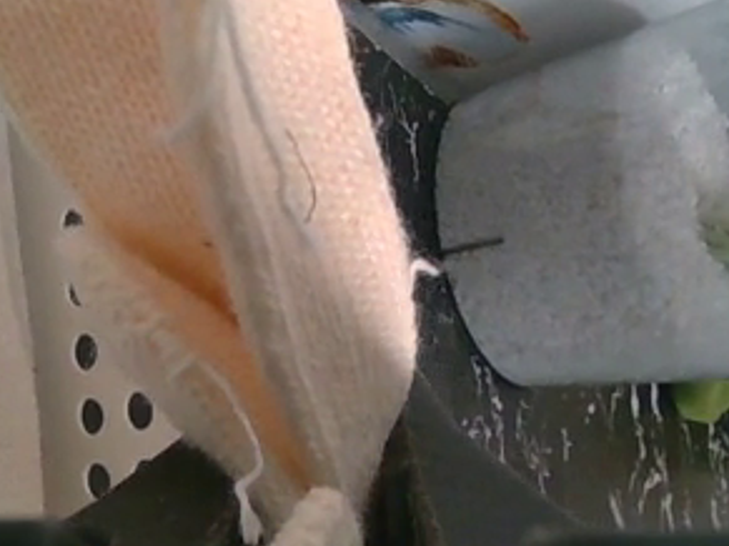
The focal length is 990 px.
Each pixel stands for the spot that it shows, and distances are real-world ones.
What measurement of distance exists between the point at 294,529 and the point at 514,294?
0.327 metres

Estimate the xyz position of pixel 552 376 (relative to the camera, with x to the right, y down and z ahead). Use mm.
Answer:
(82, 45, 432)

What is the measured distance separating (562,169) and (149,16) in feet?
1.003

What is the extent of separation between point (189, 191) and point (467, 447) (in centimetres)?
3.8

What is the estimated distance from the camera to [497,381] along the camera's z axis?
438 millimetres

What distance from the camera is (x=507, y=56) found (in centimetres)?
47.3

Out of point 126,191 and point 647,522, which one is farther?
point 647,522

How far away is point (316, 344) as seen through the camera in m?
0.099

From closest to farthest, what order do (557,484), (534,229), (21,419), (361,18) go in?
(21,419), (534,229), (361,18), (557,484)

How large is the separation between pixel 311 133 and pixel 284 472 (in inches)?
1.31

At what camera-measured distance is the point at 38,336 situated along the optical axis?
0.231m

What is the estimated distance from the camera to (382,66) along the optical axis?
40.3cm

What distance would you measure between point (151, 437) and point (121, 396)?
12 millimetres

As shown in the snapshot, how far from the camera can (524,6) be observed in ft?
1.436

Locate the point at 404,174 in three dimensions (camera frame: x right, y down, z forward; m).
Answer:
(0.016, -0.041, 0.405)

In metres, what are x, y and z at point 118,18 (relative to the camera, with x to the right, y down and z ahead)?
(-0.024, -0.024, 0.093)

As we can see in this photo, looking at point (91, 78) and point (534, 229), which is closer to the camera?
point (91, 78)

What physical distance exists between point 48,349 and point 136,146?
0.146m

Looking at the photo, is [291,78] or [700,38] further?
[700,38]

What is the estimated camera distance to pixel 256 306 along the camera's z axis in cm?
9.4

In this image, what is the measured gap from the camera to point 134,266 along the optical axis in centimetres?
10.2

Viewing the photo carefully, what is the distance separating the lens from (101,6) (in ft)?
0.304

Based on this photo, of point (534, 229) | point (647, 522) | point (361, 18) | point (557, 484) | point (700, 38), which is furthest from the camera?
point (647, 522)
